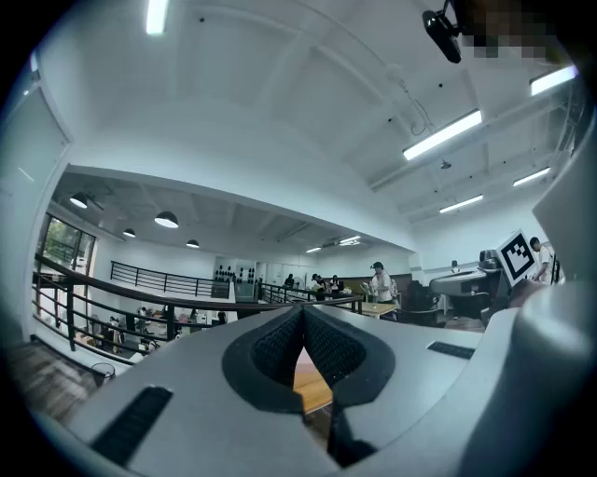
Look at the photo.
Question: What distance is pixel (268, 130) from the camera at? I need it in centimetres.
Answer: 196.5 cm.

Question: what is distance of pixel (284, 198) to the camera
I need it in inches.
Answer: 70.0 in.

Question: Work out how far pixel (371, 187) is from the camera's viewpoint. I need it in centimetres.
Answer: 311.4 cm.

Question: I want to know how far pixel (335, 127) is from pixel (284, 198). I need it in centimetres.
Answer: 165.0 cm.

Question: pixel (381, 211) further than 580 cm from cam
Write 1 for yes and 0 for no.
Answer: 0

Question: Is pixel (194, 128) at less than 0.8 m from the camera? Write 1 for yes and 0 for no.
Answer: 0

